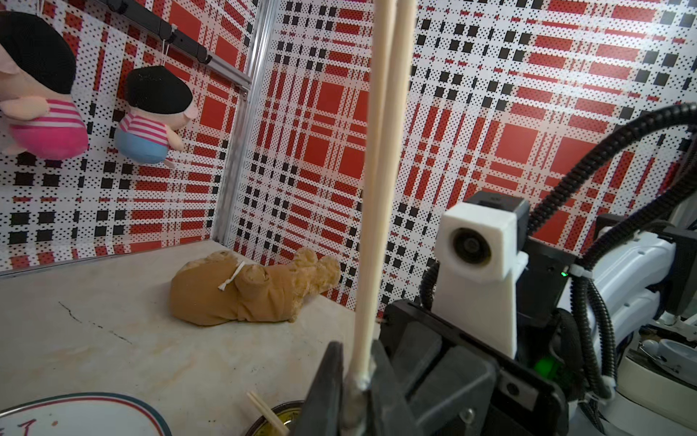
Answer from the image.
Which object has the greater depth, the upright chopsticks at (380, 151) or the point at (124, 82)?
point at (124, 82)
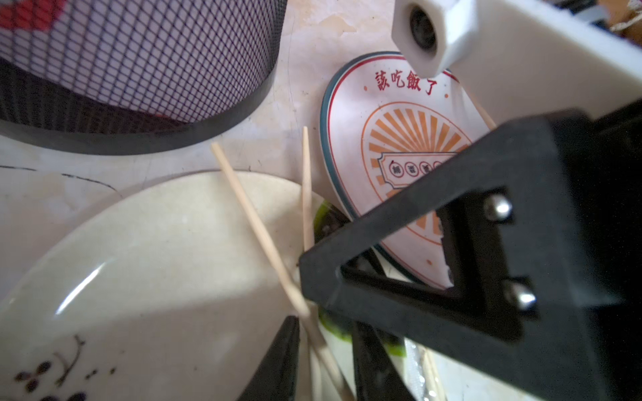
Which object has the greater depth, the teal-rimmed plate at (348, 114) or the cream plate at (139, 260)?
teal-rimmed plate
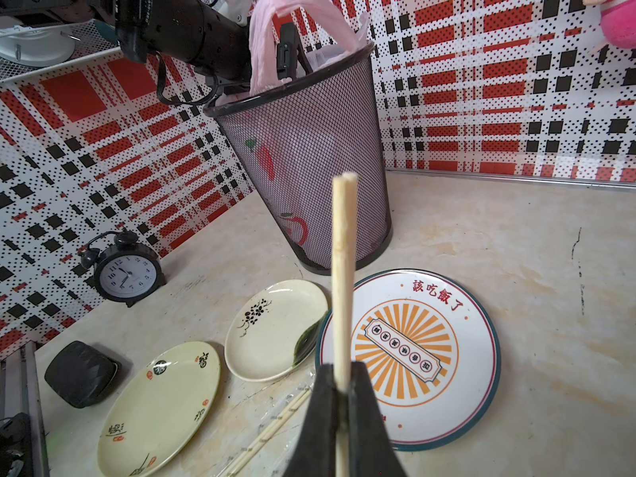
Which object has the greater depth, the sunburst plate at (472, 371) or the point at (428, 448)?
sunburst plate at (472, 371)
